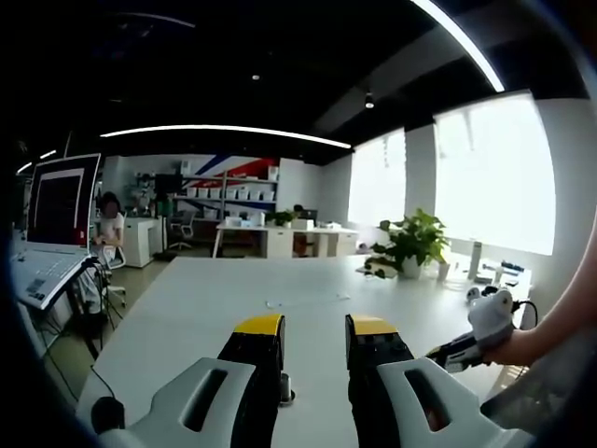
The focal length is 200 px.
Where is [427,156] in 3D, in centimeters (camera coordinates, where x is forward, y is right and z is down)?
(262.4, 190.5, -114.3)

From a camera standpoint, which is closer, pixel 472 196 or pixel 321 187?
pixel 472 196

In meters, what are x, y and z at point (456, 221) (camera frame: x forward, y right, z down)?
(2.190, 2.048, -0.075)

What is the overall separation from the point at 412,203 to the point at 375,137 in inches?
71.22

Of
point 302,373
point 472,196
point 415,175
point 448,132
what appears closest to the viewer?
point 302,373

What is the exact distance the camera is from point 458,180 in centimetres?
215.9

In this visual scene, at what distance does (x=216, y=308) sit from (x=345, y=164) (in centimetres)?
465.4

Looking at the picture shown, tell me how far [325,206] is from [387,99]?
3.163 meters

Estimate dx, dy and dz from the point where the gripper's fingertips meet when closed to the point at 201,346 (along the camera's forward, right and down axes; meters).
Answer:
(0.190, -0.230, 0.205)

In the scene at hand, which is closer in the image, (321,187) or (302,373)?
(302,373)

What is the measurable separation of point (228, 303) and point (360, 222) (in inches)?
149.72

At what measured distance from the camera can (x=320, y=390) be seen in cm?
24.7

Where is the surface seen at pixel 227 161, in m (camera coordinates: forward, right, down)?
(4.438, -2.084, -1.659)

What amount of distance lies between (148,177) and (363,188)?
4.965 m

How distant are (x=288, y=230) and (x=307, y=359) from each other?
8.680 feet

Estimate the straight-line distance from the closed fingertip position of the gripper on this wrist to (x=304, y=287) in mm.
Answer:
644

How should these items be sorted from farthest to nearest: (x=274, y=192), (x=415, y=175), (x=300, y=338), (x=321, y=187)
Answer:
1. (x=321, y=187)
2. (x=274, y=192)
3. (x=415, y=175)
4. (x=300, y=338)

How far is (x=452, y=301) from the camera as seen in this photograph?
0.566 meters

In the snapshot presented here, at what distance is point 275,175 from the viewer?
479.1 cm

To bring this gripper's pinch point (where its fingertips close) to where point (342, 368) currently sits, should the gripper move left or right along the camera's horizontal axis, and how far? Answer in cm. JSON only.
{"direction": "right", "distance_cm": 6.6}

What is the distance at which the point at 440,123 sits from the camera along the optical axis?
2.357 meters

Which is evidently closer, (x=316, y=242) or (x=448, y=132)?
(x=448, y=132)

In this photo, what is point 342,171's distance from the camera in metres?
4.717

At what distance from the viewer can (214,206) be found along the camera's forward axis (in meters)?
4.242

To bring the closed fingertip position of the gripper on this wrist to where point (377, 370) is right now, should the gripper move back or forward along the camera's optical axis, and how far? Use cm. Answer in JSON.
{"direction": "back", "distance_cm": 6.9}

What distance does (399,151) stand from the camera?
3.220 m

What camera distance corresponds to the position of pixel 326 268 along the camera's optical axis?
100.3 cm
